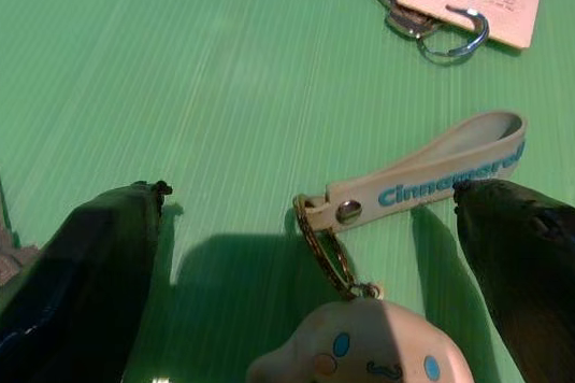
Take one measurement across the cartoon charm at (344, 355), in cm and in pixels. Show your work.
Real size ≈ 4.1 cm
Edge pixels: (262, 355), (462, 355)
Size in pixels = 462 - 262 = 200 px
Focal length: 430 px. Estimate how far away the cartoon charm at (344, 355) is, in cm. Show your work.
Depth = focal length × real size / size in pixels = 430 × 4.1 / 200 = 8.8 cm
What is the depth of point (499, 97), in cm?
13.6
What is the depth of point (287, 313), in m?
0.106
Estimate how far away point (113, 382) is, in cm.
7.4
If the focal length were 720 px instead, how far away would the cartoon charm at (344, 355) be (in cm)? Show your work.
Depth = focal length × real size / size in pixels = 720 × 4.1 / 200 = 14.8 cm
